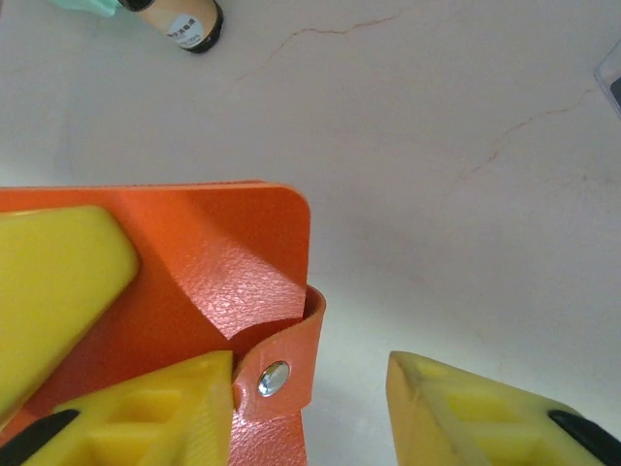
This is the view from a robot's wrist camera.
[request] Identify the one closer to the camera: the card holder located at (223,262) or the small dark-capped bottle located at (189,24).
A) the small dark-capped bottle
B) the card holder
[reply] B
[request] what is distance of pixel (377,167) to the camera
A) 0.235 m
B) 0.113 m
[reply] A
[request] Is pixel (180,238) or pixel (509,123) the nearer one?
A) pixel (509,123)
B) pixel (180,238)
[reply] B
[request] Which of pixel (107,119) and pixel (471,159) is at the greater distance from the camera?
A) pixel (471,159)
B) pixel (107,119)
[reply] B
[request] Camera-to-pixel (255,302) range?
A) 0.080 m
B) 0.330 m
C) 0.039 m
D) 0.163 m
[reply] A
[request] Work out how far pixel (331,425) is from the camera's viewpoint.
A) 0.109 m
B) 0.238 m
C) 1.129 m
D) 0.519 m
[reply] B
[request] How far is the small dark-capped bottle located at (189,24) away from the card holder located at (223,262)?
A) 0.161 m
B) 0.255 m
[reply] B
